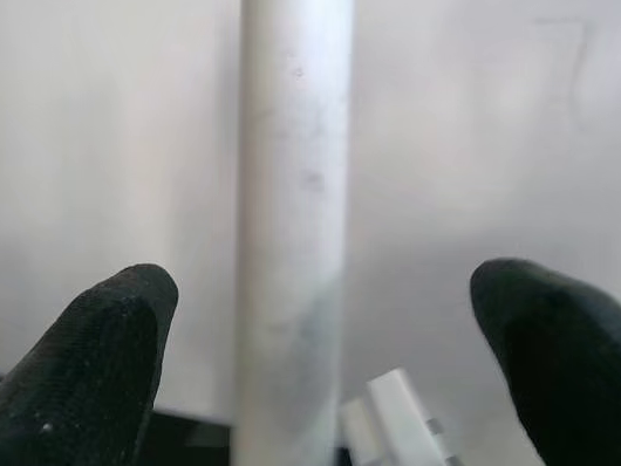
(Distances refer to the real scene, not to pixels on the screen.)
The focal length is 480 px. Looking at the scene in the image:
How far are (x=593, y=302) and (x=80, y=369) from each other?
0.074 meters

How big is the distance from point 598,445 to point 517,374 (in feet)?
0.058

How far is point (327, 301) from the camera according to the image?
9.0 cm

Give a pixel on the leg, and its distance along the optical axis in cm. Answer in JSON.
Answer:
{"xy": [293, 224], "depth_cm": 8.6}

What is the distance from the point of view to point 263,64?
87 mm

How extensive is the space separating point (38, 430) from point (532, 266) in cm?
8.3

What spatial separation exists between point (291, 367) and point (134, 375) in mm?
27

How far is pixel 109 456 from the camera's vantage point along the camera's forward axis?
0.067 m

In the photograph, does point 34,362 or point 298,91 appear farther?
point 298,91

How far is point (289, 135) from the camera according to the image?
86mm

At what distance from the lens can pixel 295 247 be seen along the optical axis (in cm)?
8.7

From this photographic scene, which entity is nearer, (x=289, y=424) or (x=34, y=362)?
(x=34, y=362)

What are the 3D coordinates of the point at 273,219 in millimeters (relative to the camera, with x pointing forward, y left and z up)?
(86, 7, 2)

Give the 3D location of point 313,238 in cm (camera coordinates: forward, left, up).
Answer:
(8.7, 0.0, -0.1)

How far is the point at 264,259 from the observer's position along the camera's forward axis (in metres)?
0.087

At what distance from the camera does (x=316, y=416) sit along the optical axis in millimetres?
90

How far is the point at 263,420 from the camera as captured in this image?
0.289 ft

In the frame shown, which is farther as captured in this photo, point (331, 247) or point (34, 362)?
point (331, 247)
